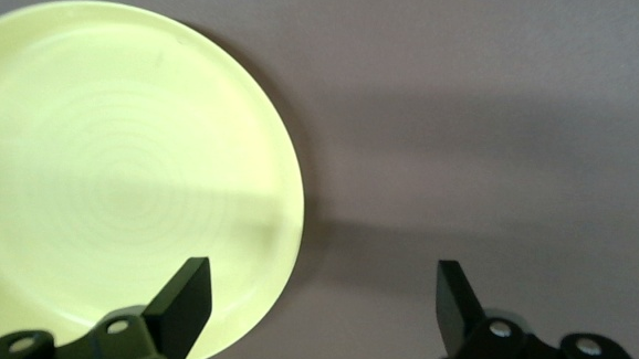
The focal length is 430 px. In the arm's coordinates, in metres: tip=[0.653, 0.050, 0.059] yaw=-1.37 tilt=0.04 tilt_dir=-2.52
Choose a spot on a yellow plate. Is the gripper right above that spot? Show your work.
Yellow plate: at (148, 158)
Going straight down, the gripper lands at: (332, 218)
Offset right in the picture ~ -0.088 m
Offset up in the picture ~ 0.035 m
Picture right, in the arm's axes = (cos(yaw), sin(yaw)) = (cos(-1.37), sin(-1.37)) = (0.199, -0.980)
Picture up, in the arm's axes = (-sin(yaw), cos(yaw)) = (0.980, 0.199)
Move = offset right * picture right + offset up * picture up = -0.088 * (0.199, -0.980) + 0.035 * (0.980, 0.199) = (0.017, 0.093) m
Target = tip + move = (0.653, 0.050) + (0.017, 0.093) = (0.670, 0.143) m
Length of the move = sqrt(0.017**2 + 0.093**2) = 0.095 m
Lined up (within 0.02 m)? 0.095 >= 0.02, so no
